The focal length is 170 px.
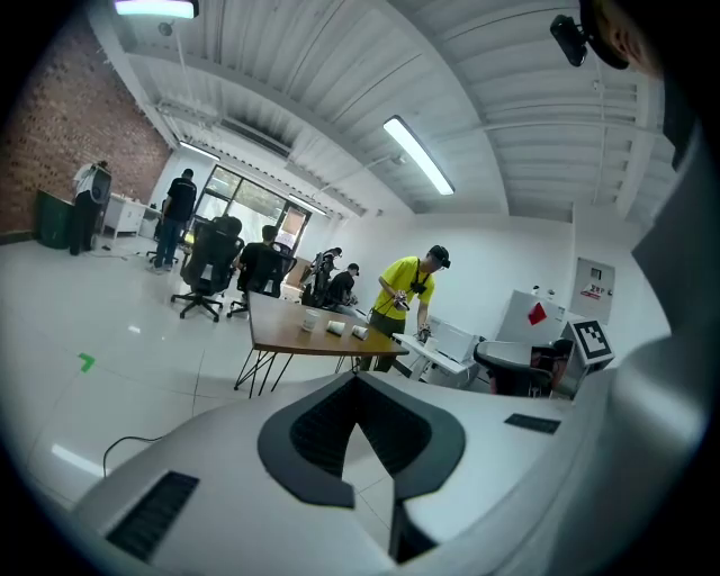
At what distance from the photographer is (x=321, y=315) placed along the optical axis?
1170mm

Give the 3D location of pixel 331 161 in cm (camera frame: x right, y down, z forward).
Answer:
(-46.5, -232.4, 280.8)

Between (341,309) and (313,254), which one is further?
(313,254)

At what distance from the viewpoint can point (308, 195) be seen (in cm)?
462.6

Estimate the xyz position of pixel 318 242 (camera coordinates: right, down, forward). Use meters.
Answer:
(-1.260, -1.395, 5.637)

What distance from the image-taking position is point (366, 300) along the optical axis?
3542 millimetres

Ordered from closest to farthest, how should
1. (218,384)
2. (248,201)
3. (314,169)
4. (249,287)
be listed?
(218,384) < (249,287) < (314,169) < (248,201)

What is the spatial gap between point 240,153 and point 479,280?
5851mm

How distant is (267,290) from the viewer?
2033 millimetres

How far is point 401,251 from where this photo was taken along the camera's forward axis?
3.264 meters

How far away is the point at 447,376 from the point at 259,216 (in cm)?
594.3

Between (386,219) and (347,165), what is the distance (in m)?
1.556

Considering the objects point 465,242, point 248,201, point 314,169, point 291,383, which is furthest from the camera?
point 248,201

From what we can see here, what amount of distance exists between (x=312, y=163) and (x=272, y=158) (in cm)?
82.7

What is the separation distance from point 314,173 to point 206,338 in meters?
3.824

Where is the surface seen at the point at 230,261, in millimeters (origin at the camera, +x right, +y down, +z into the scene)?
(-1387, -238, 1615)

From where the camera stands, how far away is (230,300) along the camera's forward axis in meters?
2.322

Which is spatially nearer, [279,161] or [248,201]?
[279,161]

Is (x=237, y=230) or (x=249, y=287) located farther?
(x=249, y=287)

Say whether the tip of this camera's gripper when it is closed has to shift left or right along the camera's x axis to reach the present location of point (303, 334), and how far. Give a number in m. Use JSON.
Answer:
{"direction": "left", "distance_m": 0.248}

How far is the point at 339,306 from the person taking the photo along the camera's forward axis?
255.6 cm

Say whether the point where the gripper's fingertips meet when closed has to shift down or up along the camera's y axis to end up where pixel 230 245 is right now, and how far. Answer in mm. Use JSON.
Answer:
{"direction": "up", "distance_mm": 446}

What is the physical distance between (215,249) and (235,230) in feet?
0.945

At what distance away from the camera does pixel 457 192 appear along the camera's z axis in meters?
2.292

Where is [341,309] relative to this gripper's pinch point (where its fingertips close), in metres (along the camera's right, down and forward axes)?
(-0.228, 0.359, 2.454)

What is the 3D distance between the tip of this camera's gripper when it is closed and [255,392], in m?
1.417

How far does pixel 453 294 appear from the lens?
7.465 feet
